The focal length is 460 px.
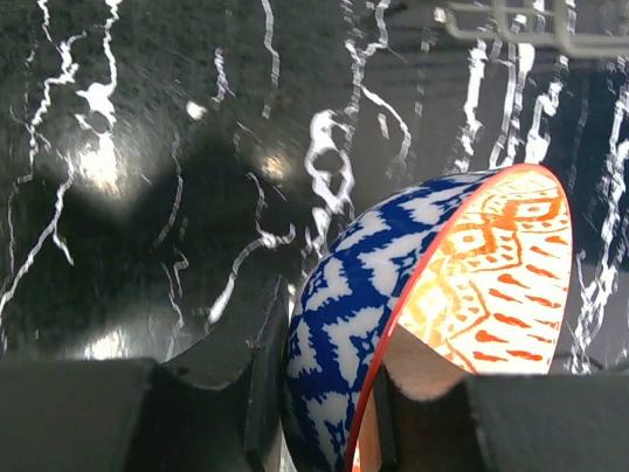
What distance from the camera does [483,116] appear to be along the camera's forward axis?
25.4 cm

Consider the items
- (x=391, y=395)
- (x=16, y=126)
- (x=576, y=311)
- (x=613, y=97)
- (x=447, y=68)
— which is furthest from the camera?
(x=576, y=311)

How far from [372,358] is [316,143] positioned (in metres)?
0.127

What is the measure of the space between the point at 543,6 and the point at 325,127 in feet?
0.591

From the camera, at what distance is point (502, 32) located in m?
0.251

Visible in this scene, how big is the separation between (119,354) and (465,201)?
0.129 meters

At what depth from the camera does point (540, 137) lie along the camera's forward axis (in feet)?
0.961

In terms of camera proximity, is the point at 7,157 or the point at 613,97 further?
the point at 613,97

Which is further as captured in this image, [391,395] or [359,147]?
[359,147]

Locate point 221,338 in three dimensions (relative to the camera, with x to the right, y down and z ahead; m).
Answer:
(-0.019, 0.022, 0.097)

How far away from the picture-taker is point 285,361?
0.335 ft

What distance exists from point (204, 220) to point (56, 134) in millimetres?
54

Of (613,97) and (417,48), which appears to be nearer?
(417,48)

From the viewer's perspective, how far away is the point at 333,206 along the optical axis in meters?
0.204

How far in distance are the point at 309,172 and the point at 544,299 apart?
0.338 ft

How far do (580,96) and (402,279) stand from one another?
0.307m

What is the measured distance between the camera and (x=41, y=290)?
14.3 centimetres

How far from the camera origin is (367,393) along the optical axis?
7.9 centimetres

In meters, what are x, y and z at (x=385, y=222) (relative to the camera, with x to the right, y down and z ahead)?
(0.015, -0.003, 0.099)

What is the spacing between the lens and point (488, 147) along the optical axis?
262mm

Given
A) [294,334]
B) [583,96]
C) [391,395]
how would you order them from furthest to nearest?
[583,96]
[294,334]
[391,395]

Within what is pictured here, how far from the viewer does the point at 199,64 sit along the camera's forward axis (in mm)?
159

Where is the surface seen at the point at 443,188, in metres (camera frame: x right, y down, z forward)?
(0.029, -0.011, 0.103)
